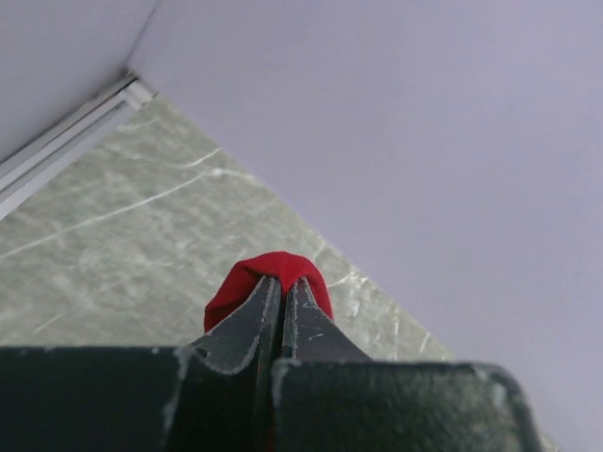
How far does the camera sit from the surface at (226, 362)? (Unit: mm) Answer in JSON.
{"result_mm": 70}
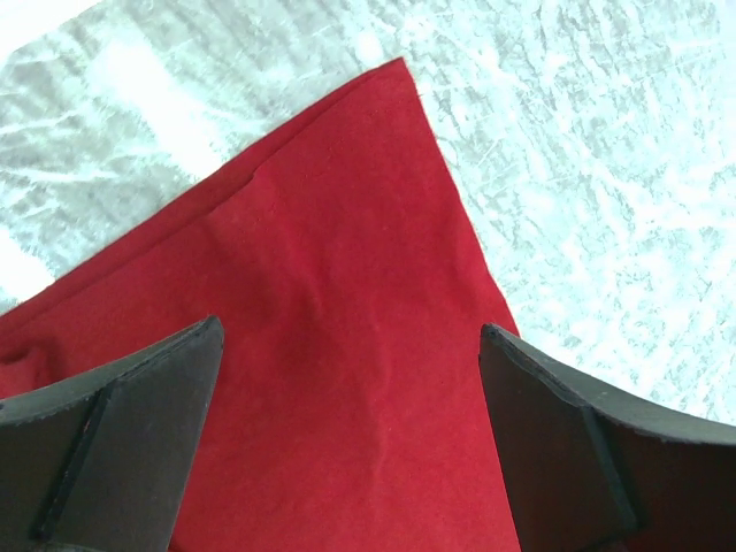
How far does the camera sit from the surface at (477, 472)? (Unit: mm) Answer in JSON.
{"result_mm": 348}
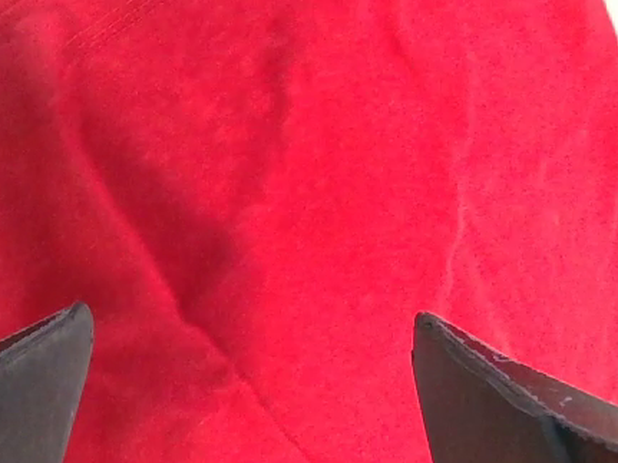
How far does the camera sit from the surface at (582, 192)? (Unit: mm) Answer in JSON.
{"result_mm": 338}
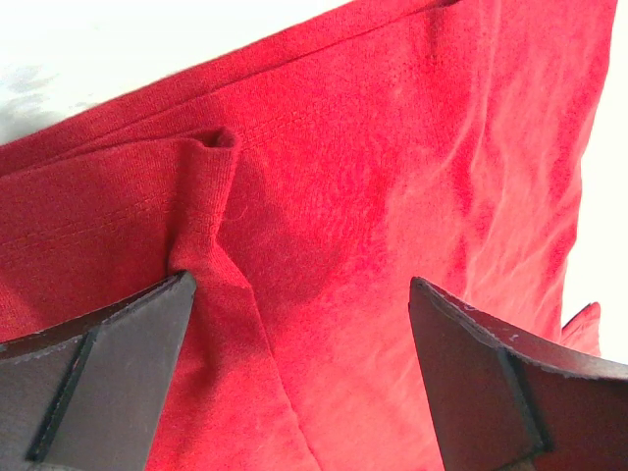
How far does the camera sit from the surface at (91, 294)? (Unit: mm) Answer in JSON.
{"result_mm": 133}
